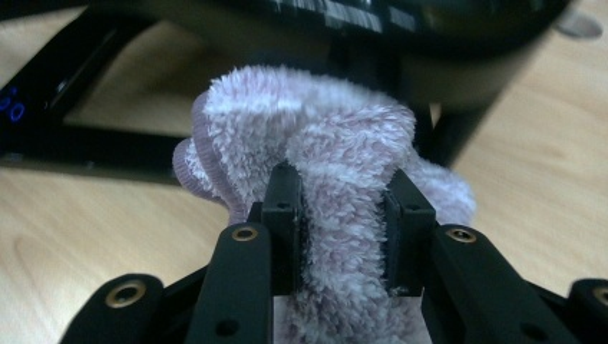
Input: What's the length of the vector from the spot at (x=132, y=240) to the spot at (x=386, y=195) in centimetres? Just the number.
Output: 13.1
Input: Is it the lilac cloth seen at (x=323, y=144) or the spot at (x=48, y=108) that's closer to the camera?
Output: lilac cloth seen at (x=323, y=144)
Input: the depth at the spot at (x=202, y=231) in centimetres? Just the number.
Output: 15.8
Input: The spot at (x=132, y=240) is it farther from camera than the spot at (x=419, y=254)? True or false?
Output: True.
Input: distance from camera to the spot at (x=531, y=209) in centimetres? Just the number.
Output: 16.9
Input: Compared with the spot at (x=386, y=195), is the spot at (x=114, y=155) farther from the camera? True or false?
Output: True.
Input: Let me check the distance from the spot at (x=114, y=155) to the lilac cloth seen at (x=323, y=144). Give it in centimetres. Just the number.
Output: 14.4
